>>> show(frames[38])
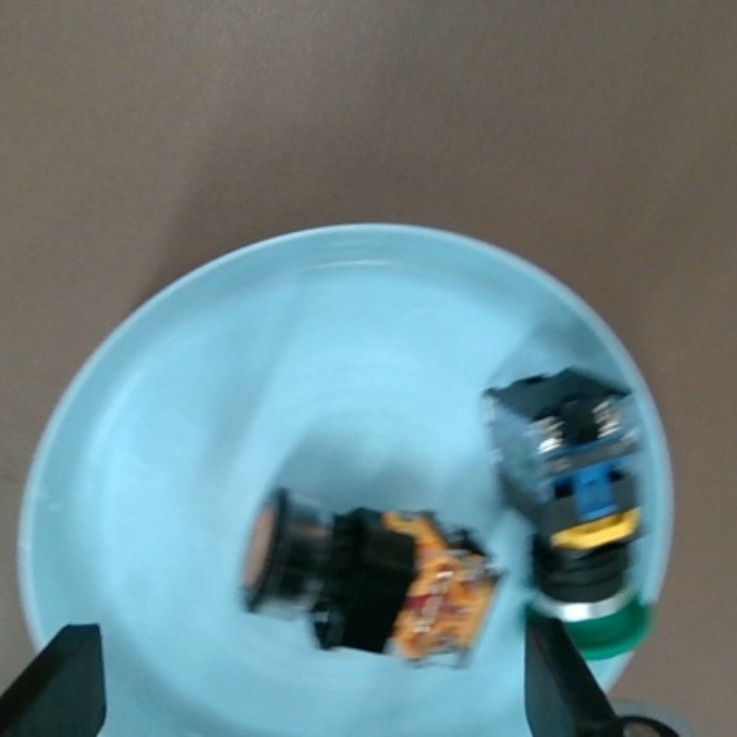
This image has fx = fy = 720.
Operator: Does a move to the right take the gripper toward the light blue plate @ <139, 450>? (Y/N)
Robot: N
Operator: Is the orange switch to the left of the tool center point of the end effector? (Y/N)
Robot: N
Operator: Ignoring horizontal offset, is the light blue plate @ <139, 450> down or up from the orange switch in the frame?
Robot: up
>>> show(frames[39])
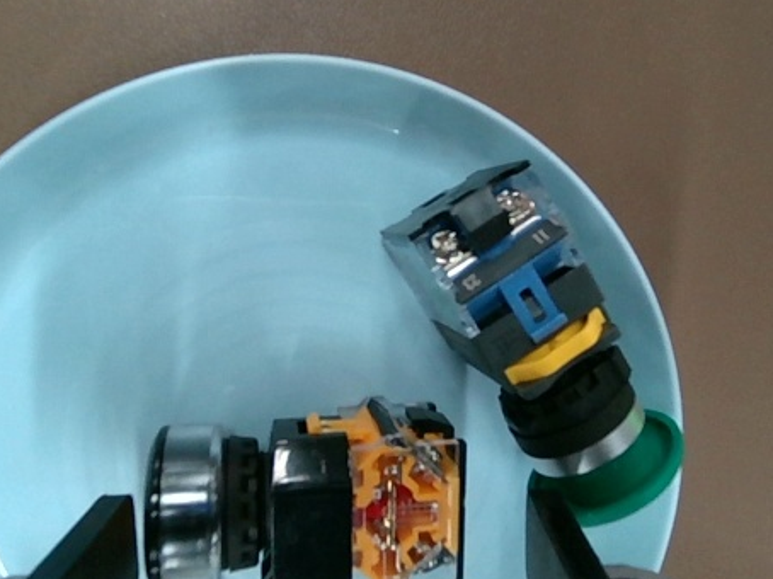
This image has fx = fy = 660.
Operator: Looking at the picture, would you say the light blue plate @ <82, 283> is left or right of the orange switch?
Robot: left
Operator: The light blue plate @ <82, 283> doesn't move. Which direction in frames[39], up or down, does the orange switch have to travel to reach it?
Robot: up
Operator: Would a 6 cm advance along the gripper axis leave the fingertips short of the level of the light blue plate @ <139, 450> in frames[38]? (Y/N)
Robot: N
